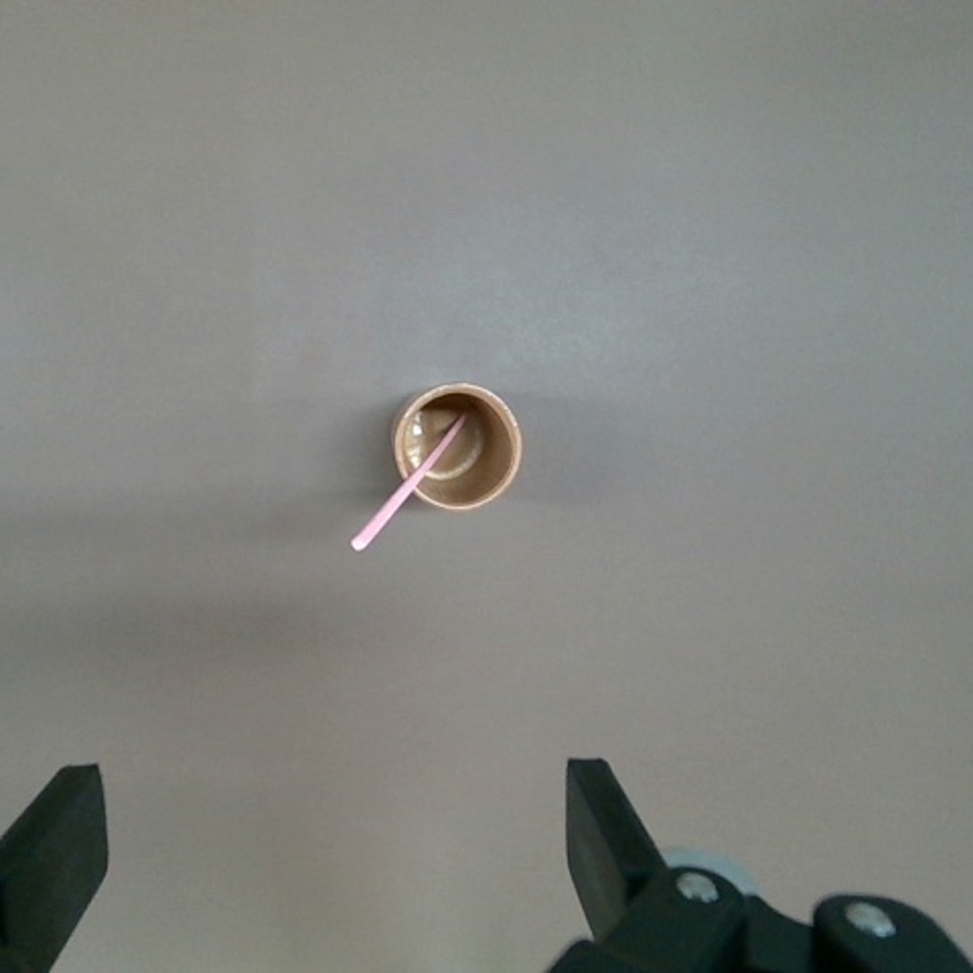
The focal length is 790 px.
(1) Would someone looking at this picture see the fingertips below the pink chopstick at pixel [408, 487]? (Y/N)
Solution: Y.
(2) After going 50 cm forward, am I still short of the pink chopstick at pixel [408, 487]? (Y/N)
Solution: N.
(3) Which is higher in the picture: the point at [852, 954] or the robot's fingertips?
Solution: The robot's fingertips.
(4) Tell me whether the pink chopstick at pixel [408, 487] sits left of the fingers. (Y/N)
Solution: N.
